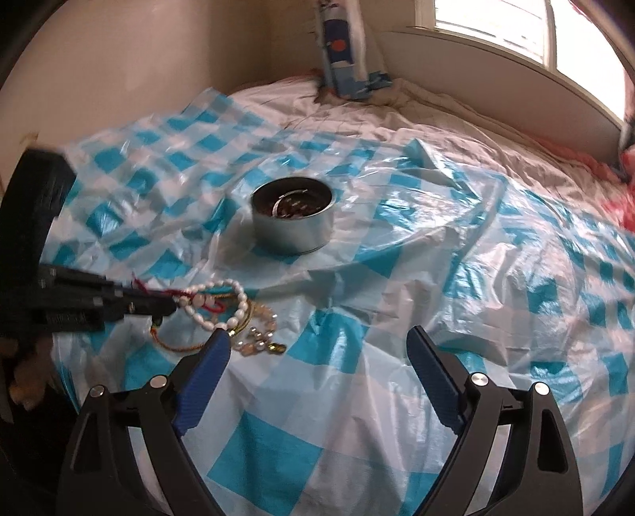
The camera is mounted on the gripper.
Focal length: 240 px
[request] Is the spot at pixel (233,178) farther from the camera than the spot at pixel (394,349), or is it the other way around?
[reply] The spot at pixel (233,178)
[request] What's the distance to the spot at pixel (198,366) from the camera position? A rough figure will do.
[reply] Roughly 8 cm
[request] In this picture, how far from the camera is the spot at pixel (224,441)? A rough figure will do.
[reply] Roughly 12 cm
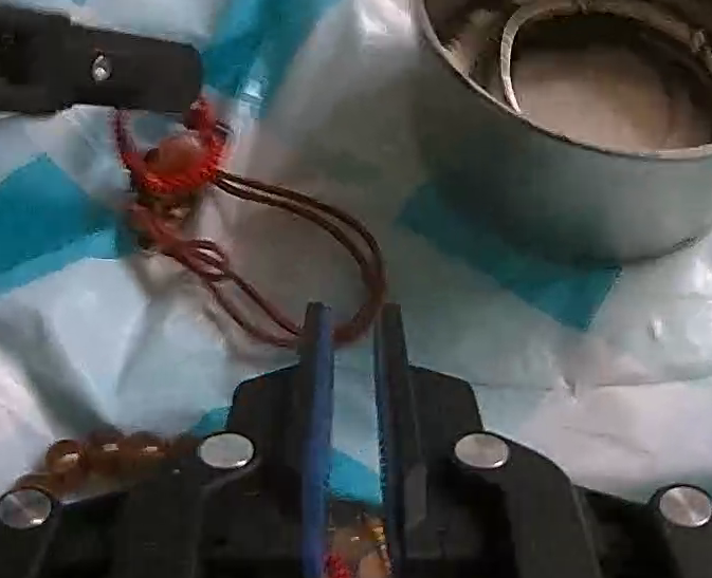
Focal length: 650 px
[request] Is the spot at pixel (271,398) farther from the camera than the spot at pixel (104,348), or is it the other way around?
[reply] The spot at pixel (104,348)
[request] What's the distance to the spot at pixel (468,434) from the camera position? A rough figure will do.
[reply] Roughly 8 cm
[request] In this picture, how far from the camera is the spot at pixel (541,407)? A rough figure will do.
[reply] Roughly 14 cm
